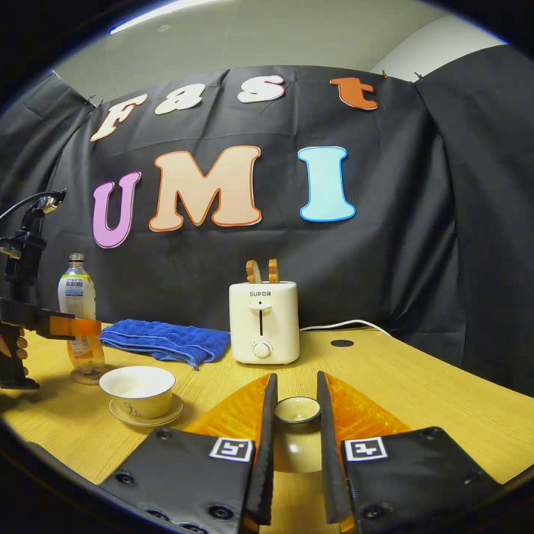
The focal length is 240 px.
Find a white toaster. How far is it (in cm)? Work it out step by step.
Location: (263, 322)
Opposite edges: (230, 324), (297, 322)
Size in pixels = √((297 - 230)² + (324 - 322)²) = 67 px
True size ≈ 12.6 cm
Depth = focal length · true size / size in pixels = 240 · 12.6 / 67 = 45.1 cm
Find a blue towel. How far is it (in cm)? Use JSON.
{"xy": [164, 340], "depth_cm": 44.0}
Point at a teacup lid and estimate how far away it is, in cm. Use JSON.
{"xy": [297, 410], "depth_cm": 11.0}
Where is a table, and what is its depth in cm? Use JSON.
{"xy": [455, 400], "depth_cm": 21.8}
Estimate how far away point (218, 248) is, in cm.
72.6
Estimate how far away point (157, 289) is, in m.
0.711
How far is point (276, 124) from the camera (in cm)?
75.6
